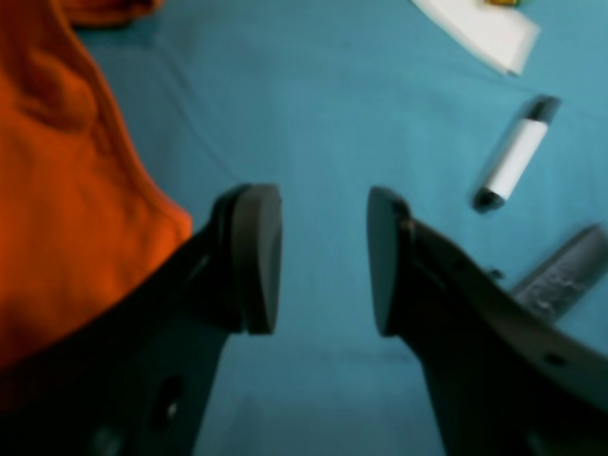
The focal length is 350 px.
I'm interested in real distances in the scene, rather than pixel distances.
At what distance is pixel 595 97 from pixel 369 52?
0.283 metres

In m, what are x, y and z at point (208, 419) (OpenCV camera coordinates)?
(-0.055, 0.110, 0.201)

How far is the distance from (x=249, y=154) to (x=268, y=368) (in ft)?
0.463

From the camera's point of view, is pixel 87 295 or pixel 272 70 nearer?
pixel 87 295

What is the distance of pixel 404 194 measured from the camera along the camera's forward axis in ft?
0.893

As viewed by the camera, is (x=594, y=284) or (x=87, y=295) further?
(x=594, y=284)

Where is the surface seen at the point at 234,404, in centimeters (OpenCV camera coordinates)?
(-4.1, 10.4, 20.6)

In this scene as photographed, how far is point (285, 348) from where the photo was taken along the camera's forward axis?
0.221m

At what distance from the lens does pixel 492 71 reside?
13.01 inches

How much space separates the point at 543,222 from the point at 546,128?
10.2 cm

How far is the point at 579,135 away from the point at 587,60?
109 mm

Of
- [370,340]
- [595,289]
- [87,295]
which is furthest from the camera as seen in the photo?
[595,289]

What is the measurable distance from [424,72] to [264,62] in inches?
5.69

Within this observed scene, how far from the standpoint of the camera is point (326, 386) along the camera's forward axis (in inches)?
8.79

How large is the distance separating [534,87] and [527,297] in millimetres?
220

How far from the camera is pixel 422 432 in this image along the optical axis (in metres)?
0.235

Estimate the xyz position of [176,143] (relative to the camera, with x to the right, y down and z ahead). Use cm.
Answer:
(-8.2, -5.5, 22.8)

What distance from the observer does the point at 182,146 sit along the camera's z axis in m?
0.229

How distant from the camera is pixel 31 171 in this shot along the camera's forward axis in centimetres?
20.0

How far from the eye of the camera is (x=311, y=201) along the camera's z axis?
0.813 feet

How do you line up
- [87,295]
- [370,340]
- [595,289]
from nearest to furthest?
[87,295], [370,340], [595,289]

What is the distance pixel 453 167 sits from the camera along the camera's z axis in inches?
11.51

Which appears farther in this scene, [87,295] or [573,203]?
[573,203]
